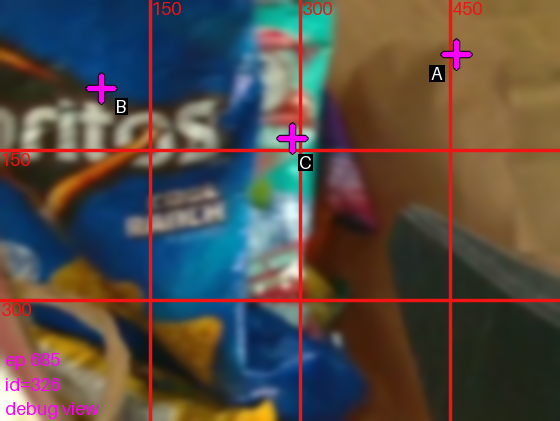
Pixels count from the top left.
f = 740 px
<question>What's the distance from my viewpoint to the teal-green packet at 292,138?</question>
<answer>35.1 centimetres</answer>
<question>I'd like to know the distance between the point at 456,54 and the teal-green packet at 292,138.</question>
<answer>8.4 centimetres</answer>
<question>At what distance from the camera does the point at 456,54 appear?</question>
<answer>34.5 centimetres</answer>
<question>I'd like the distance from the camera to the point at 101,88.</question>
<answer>29.0 centimetres</answer>
